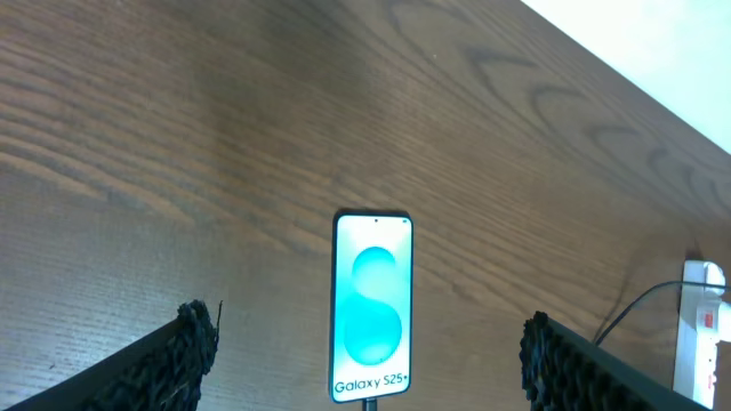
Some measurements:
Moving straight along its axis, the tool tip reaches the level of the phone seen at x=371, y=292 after 18.4 centimetres.
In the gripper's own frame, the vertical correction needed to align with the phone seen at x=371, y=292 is 13.6 centimetres down.
